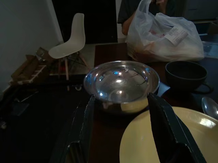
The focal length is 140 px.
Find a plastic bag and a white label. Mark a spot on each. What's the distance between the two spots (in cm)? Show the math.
Plastic bag: pixel (163, 37), depth ≈ 47.5 cm
White label: pixel (177, 33), depth ≈ 45.3 cm
Gap across the image ≈ 3.8 cm
Depth gap = 47.5 - 45.3 = 2.2 cm
Distance = √(gap across the image² + depth gap²) = √(3.8² + 2.2²) = 4.4 cm
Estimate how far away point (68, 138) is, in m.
0.07
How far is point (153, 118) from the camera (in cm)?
9.2
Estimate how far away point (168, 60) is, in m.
0.49
